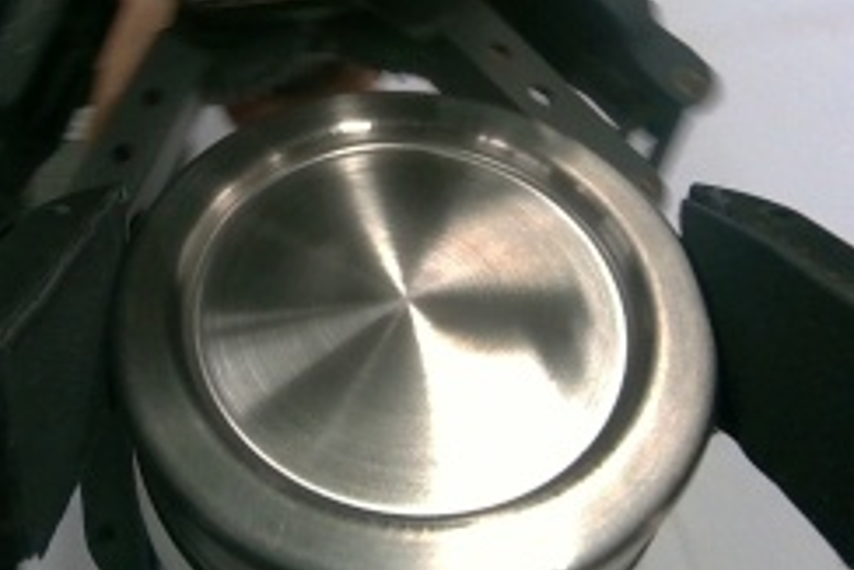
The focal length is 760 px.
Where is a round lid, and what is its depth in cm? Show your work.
Position in the image: (414, 344)
Edges: (120, 349), (708, 349)
Apparent size = 708 − 120 = 588 px
Actual size ≈ 6.0 cm
Distance = focal length × actual size / apparent size = 760 × 6.0 / 588 = 7.8 cm
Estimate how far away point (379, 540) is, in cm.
6.6
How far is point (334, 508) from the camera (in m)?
0.068
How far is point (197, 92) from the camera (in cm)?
12.4
